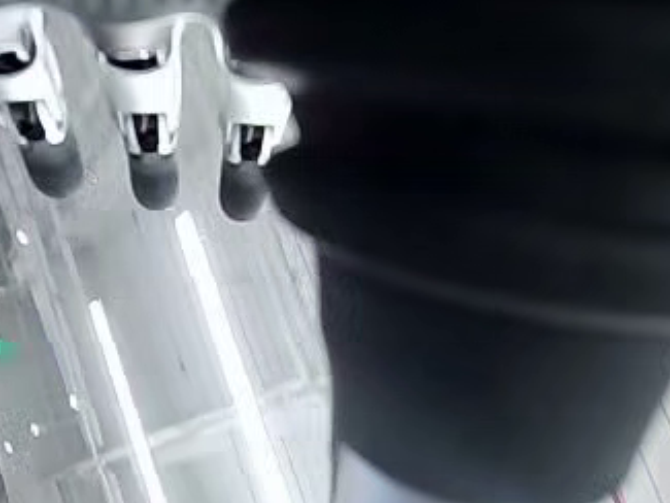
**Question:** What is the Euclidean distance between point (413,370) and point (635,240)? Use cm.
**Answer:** around 3.7 cm

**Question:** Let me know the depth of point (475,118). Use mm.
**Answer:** around 92 mm

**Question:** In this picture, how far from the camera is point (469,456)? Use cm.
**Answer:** around 7.0 cm

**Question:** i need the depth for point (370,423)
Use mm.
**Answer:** around 76 mm

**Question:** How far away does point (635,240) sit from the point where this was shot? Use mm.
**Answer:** around 87 mm

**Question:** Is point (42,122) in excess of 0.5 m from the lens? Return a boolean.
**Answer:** false

